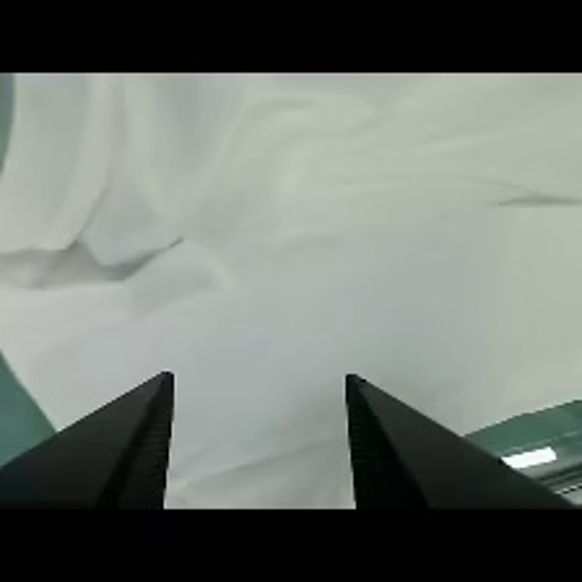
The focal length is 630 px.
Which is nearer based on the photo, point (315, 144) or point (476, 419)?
point (315, 144)

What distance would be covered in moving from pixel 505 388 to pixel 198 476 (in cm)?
22.8

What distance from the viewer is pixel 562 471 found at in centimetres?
60.6

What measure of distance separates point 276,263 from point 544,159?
0.142 m

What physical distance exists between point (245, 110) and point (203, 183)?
0.104 feet

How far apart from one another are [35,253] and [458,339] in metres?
0.255

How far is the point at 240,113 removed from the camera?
0.724 feet

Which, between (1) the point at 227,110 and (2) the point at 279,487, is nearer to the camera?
(1) the point at 227,110

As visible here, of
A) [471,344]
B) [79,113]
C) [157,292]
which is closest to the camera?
[79,113]

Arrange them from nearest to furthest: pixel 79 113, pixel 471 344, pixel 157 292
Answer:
pixel 79 113 → pixel 157 292 → pixel 471 344

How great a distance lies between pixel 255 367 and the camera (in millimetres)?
322

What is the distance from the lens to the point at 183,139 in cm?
21.9

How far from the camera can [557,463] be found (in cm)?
58.6

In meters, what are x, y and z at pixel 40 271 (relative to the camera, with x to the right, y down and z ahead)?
(-0.087, -0.011, 0.234)

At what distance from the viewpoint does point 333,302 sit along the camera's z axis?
0.313 m

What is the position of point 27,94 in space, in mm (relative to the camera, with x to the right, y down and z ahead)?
(-74, -62, 188)

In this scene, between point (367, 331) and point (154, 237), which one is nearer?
point (154, 237)

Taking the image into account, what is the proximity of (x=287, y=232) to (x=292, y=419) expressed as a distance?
5.40 inches

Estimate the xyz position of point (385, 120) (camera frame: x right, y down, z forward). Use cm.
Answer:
(4.6, -7.2, 24.8)

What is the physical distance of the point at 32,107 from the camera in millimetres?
192

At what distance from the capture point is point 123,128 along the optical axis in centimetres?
20.8

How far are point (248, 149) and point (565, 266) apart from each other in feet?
0.773

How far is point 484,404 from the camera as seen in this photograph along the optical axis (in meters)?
0.448
